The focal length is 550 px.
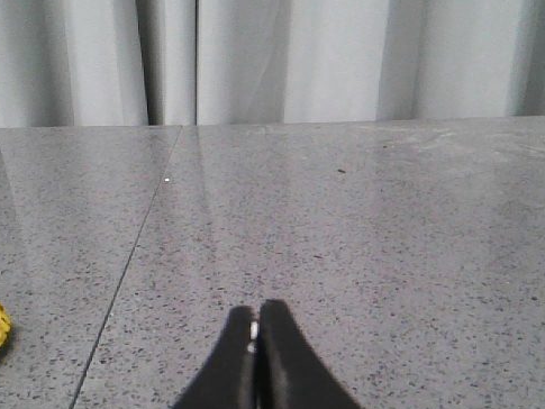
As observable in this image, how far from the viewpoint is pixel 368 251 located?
37.3 centimetres

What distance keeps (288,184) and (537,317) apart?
0.787 ft

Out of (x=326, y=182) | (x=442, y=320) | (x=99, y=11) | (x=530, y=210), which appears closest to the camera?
(x=442, y=320)

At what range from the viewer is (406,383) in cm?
25.3

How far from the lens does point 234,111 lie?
2.279 feet

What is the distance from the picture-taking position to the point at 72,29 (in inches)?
25.16

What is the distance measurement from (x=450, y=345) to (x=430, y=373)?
2.6 cm

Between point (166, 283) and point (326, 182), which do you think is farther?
point (326, 182)

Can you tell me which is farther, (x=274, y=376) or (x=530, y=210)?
(x=530, y=210)

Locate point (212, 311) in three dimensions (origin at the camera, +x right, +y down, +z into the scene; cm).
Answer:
(-3.3, 5.9, 30.5)

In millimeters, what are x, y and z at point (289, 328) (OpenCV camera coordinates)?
(3, 22, 101)

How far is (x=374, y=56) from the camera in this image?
668mm

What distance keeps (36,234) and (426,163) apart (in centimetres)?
35.7

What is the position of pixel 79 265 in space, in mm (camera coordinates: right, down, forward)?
(-124, 39, 354)

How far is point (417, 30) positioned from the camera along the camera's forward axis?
677 millimetres

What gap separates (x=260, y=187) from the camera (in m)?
0.485

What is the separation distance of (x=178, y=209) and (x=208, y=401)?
0.367 metres

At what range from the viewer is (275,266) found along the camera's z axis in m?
0.353

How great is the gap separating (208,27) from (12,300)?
1.395ft

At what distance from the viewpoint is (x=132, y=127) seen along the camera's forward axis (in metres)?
0.674

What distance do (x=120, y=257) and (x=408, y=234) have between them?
0.200m

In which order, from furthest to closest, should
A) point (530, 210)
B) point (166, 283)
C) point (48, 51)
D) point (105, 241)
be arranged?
1. point (48, 51)
2. point (530, 210)
3. point (105, 241)
4. point (166, 283)

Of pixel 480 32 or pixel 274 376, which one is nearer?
pixel 274 376
